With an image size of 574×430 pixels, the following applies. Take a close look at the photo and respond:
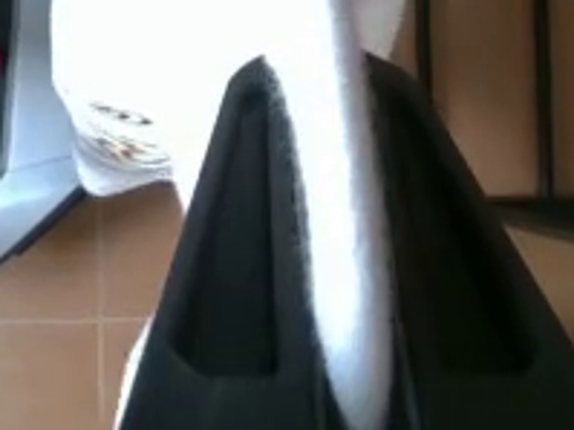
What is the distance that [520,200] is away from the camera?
4.223 feet

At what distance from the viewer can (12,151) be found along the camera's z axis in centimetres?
96.5

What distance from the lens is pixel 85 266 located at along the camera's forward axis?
1.253 metres

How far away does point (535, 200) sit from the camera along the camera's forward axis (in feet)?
4.219

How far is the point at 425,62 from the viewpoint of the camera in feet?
4.175

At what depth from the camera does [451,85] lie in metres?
1.287

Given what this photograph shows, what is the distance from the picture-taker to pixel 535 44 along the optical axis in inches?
50.96

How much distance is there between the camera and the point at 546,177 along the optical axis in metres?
1.299

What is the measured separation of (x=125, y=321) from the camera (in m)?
1.264
